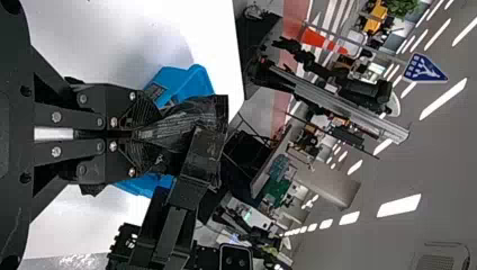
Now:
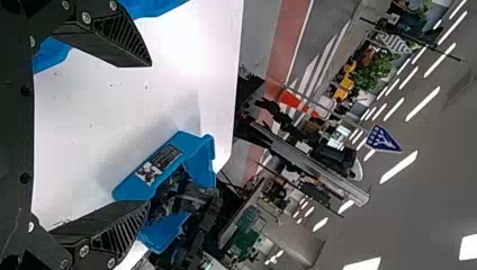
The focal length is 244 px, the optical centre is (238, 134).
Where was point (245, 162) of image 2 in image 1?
[272, 113]
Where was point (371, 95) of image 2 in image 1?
[409, 22]
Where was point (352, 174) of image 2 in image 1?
[388, 110]
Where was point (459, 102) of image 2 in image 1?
out of view
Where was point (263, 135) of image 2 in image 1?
[284, 78]
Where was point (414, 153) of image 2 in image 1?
[462, 82]
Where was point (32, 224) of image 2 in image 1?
on the gripper
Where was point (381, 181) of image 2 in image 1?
[422, 117]
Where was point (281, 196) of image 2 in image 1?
[313, 143]
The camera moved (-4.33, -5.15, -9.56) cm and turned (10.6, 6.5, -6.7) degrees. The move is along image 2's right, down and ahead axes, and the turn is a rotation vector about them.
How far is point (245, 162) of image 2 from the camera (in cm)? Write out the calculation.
Match in image 1: (272, 113)
Lens distortion: small
With the camera's turn undone = (272, 113) rotated by (-10.6, -6.5, 6.7) degrees = (244, 161)
Disparity in x = 244 - 245 = -1 px, too small to triangulate
Depth by eye ≈ 505.0 cm
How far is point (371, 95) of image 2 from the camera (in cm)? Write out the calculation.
Match in image 1: (409, 22)
Lens distortion: small
With the camera's turn undone = (409, 22) rotated by (-10.6, -6.5, 6.7) degrees = (371, 95)
Disparity in x = 371 - 371 = 0 px, too small to triangulate
Depth by eye ≈ 1019.6 cm
